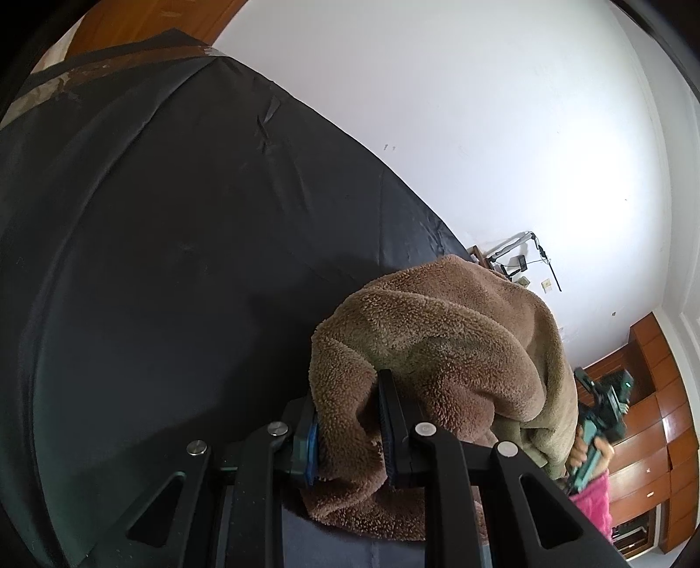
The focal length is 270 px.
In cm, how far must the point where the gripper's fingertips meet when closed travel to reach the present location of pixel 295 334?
4.9

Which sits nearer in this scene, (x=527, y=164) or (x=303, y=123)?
(x=303, y=123)

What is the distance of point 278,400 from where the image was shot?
0.432 feet

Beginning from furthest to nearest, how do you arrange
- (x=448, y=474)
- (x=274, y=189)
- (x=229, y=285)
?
1. (x=274, y=189)
2. (x=229, y=285)
3. (x=448, y=474)

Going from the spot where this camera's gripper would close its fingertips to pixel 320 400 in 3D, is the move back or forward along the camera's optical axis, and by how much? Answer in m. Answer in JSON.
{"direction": "back", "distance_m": 0.037}

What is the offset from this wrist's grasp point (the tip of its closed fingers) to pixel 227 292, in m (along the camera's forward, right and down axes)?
(0.010, -0.071, -0.041)

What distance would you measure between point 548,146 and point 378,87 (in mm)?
1051

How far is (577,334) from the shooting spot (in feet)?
7.51

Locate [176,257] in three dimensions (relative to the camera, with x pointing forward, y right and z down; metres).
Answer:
(0.124, -0.098, -0.026)

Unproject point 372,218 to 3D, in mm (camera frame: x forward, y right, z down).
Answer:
(301, 23, -99)

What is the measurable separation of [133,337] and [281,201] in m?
0.16

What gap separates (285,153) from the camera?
0.24 m

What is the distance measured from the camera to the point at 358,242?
0.834 feet

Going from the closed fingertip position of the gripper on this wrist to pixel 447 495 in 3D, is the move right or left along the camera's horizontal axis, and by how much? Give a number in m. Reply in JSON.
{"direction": "right", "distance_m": 0.023}

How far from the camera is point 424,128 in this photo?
117.9 cm

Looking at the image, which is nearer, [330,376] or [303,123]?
[330,376]

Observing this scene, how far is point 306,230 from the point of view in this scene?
0.689ft

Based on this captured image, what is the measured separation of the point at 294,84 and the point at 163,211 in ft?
4.71

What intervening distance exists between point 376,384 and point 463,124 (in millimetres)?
1547

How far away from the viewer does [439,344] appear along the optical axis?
108 millimetres

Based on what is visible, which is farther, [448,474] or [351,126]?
[351,126]

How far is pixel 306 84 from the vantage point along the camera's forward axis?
3.390ft

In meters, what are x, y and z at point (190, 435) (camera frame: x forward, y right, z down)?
(0.092, -0.072, 0.058)

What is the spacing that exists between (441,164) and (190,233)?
153.1cm

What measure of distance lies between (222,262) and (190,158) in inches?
3.73

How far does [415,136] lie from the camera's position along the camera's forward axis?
1.22m

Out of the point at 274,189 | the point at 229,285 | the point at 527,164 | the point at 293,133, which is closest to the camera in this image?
the point at 229,285
